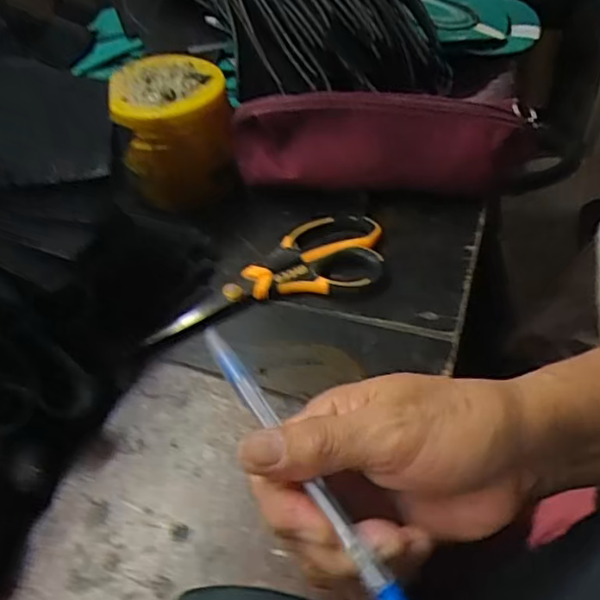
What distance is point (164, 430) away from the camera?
1.118 feet

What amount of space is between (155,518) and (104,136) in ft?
0.794

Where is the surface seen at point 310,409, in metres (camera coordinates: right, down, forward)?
(0.004, 0.045, 0.256)

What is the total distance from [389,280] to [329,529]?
238 millimetres

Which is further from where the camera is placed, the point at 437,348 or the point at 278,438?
the point at 437,348

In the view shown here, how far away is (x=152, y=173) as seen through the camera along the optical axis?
1.579ft

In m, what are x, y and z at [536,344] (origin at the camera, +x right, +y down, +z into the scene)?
(0.261, 0.049, 0.678)

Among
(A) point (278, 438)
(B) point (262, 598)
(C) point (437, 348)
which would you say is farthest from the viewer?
(C) point (437, 348)

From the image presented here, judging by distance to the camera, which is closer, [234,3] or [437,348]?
[437,348]

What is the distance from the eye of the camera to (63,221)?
0.369 m

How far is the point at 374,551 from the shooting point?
21.8 cm

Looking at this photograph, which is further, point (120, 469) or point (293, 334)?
point (293, 334)

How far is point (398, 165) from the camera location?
46.5cm

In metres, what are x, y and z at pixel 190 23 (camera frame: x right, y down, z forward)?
(-0.113, -0.284, 0.634)

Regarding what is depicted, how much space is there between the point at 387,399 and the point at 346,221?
26.4cm

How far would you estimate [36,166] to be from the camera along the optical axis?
36.1 centimetres

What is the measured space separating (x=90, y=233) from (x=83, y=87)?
0.386 ft

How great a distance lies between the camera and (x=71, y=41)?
70.8cm

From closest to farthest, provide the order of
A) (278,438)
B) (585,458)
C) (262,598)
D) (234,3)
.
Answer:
(262,598)
(278,438)
(585,458)
(234,3)

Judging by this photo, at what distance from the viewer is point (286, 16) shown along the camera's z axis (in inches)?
21.69

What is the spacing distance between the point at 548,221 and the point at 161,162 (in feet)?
4.718

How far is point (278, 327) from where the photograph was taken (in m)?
0.419

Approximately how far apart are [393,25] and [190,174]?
22.8 centimetres
